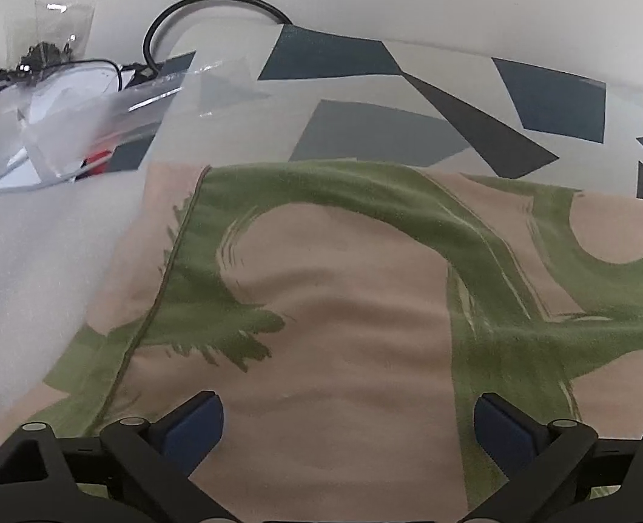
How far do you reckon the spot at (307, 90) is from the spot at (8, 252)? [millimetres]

222

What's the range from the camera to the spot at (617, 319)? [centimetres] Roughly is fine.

18

